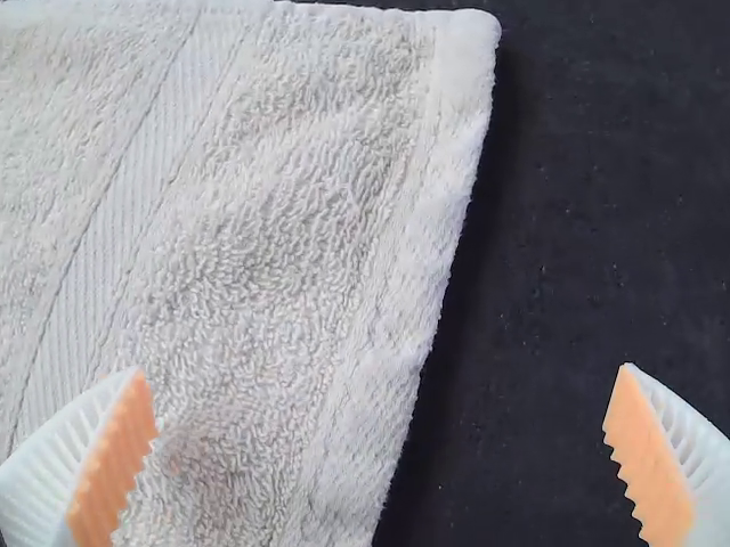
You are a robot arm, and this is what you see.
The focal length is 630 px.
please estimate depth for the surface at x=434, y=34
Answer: The surface at x=434, y=34 sits about 15.1 cm away.
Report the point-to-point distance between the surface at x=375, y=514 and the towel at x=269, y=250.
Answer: ~5.9 cm
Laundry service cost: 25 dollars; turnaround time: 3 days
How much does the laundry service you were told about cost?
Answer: 25 dollars
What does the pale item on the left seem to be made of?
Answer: Looped terry fabric
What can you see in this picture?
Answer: A pale towel with a woven band lies on a dark surface, with my two white and orange gripper fingers at the lower corners.
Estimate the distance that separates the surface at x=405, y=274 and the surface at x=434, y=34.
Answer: Somewhere around 6.8 cm.
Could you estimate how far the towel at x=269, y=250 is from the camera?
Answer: Roughly 13.3 cm from the viewpoint.
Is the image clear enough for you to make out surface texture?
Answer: Yes, the image is fairly sharp and evenly lit, so the texture shows clearly.
